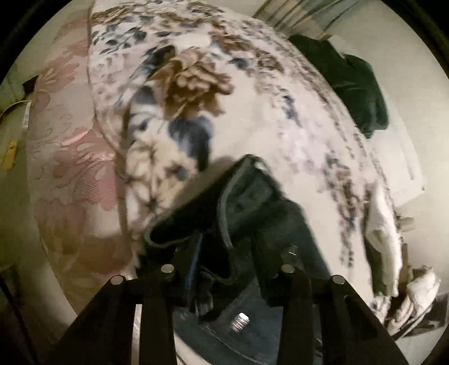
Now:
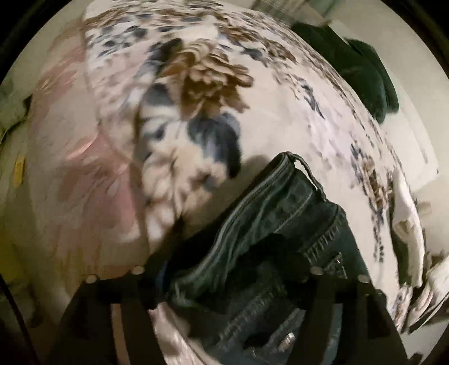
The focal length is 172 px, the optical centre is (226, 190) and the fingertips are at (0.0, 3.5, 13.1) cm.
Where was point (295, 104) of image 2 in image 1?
[270, 112]
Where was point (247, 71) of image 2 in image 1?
[230, 79]
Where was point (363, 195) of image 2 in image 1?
[332, 201]
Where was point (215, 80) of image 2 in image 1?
[198, 86]
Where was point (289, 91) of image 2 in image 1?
[266, 100]
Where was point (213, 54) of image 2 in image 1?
[202, 62]
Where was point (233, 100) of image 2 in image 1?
[211, 106]
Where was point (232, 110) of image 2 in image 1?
[209, 114]
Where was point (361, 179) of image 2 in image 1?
[331, 186]
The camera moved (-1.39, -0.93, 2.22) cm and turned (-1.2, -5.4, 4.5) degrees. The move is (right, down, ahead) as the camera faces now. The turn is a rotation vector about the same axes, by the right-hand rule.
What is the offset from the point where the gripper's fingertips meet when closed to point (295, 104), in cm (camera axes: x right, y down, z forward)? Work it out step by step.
In image 1: (270, 112)
Lens distortion: too large to triangulate
Depth: about 18.6 cm
Right of the camera: about 8.7 cm
Down from the camera: about -10.9 cm
From the fingertips = (right, down, depth) - fingertips = (8.7, -10.9, 18.6) - (0.0, 3.5, 13.1) = (8.7, -14.4, 5.5) cm
If I closed now, would that point be between the fingertips? no
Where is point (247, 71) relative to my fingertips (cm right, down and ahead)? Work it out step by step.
In image 1: (230, 79)
Lens distortion: too large to triangulate
Depth: about 16.7 cm
Right of the camera: about 2.5 cm
Down from the camera: about -14.1 cm
From the fingertips = (right, down, depth) - fingertips = (2.5, -14.1, 16.7) - (0.0, 3.5, 13.1) = (2.5, -17.6, 3.6) cm
If I closed now, would that point be between the fingertips? no
